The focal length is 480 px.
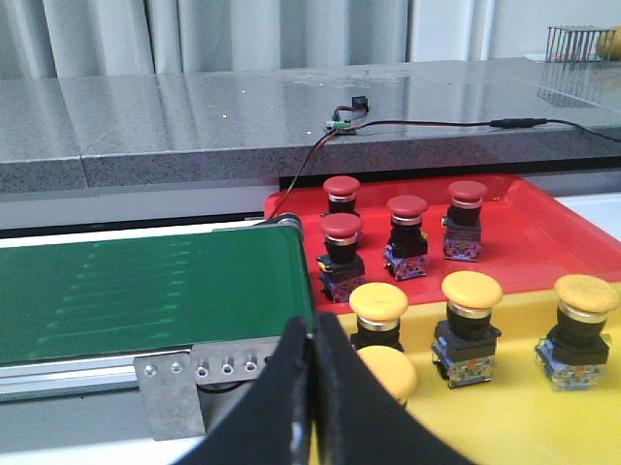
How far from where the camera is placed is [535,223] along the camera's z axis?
0.554m

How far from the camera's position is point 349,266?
419 millimetres

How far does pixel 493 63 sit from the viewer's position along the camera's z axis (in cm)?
109.3

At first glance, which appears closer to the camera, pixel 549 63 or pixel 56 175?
pixel 56 175

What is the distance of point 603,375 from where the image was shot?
1.063 ft

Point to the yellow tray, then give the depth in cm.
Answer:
[505,418], 31.3 cm

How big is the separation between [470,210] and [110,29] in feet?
3.082

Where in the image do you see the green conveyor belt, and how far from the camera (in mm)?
(147, 285), 347 mm

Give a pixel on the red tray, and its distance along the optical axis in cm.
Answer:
[543, 233], 53.6 cm

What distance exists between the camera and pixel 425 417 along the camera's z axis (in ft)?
1.041

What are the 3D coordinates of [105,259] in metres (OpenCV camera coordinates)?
(-0.162, 0.030, 0.384)

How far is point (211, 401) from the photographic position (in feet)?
1.109

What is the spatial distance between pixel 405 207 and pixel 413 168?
16.2cm

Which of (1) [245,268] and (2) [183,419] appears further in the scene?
(1) [245,268]

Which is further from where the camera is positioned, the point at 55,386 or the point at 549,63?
the point at 549,63

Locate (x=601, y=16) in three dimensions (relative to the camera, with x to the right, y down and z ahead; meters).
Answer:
(0.719, -0.501, 1.177)

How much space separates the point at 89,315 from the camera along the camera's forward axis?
1.040 ft

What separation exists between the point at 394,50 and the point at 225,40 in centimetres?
41.0

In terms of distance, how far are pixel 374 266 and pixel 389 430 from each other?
421 mm

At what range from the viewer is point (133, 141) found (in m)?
0.586
